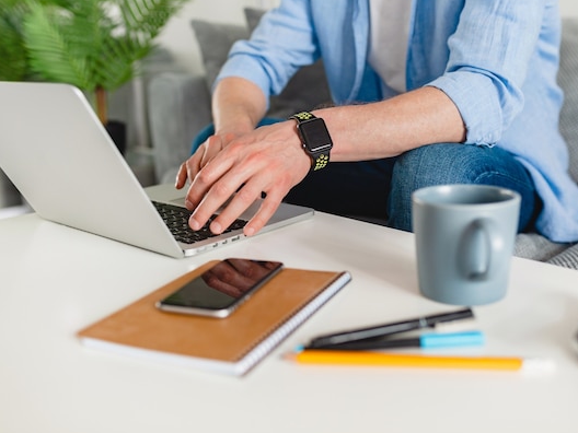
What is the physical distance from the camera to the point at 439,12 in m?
1.03

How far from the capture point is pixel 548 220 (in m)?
1.04

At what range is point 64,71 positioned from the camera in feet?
6.72

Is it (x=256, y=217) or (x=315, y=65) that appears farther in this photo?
(x=315, y=65)

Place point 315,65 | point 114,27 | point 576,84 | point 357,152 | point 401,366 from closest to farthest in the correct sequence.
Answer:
point 401,366 → point 357,152 → point 576,84 → point 315,65 → point 114,27

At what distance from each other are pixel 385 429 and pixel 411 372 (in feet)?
0.22

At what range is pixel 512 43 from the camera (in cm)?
88

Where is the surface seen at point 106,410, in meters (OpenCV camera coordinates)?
(-0.12, 0.12, 0.41)

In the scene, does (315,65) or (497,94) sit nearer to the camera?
(497,94)

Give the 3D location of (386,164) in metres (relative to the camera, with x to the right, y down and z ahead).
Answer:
(0.17, -0.09, 1.09)

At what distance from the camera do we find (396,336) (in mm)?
480

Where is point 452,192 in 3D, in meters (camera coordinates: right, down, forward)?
(0.15, -0.02, 0.57)

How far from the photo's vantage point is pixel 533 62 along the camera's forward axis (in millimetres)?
1053

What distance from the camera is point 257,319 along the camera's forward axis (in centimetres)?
49

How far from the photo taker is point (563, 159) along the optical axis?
1127mm

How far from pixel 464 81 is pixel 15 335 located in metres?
0.64

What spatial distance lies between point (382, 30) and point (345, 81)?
0.14 metres

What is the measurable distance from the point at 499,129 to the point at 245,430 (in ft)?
2.21

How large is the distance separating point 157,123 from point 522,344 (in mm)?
1684

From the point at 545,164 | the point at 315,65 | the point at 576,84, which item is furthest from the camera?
the point at 315,65

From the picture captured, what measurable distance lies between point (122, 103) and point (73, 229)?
2022 millimetres

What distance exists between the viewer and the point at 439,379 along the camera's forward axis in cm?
43

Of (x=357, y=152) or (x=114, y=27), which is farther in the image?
(x=114, y=27)
